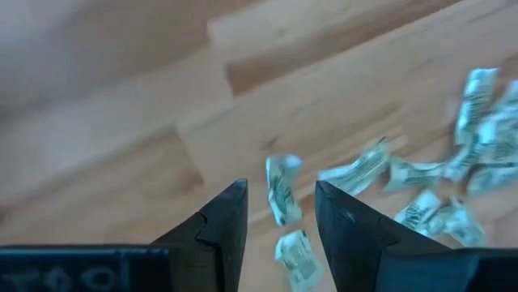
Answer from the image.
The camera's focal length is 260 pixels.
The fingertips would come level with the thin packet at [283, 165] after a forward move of 0.072 metres.
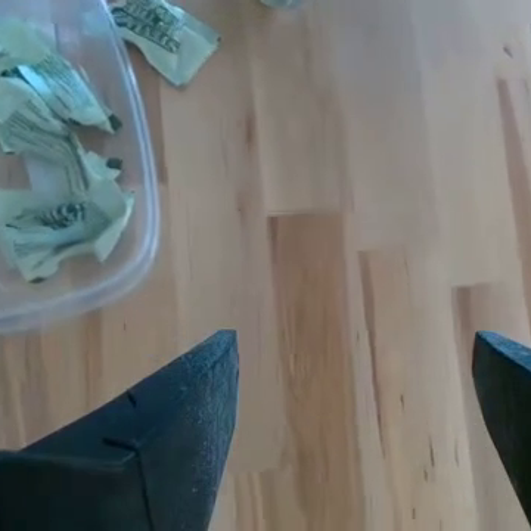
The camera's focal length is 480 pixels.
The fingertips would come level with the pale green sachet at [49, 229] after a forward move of 0.102 metres.
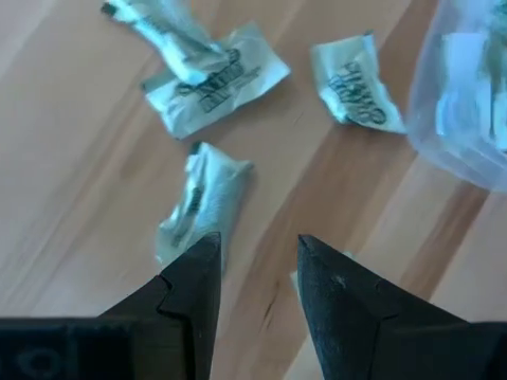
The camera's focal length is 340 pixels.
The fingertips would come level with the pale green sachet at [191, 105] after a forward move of 0.057 metres.
